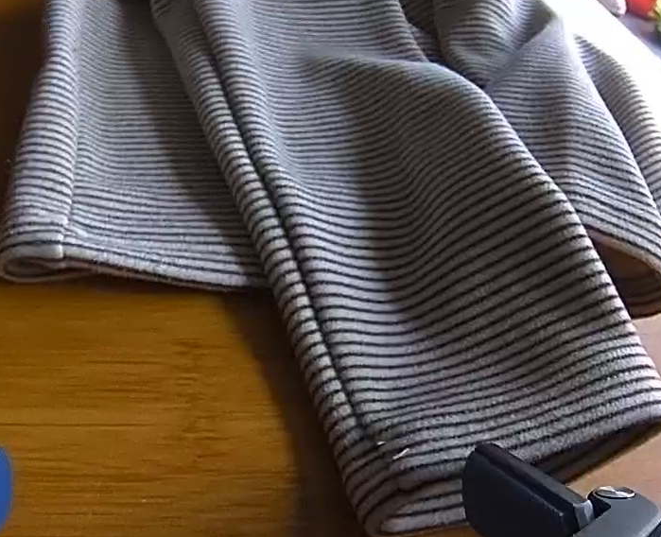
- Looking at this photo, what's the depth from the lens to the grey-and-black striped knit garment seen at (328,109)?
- The grey-and-black striped knit garment seen at (328,109) sits 10.6 in from the camera.
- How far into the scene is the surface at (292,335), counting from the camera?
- Looking through the camera, the surface at (292,335) is about 7.6 in away.
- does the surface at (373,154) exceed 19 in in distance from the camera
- No.
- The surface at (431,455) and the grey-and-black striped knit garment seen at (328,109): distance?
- The 3D distance between the surface at (431,455) and the grey-and-black striped knit garment seen at (328,109) comes to 6.0 in.
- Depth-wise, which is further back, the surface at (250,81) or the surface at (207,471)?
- Between the surface at (207,471) and the surface at (250,81), the one that lies farther from the camera is the surface at (250,81).
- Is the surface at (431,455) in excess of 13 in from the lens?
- No.
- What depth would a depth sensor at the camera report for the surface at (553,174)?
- From the viewpoint of this photo, the surface at (553,174) is 8.5 in away.
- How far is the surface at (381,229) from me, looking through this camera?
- Along the camera's viewing axis, the surface at (381,229) is 8.8 in out.
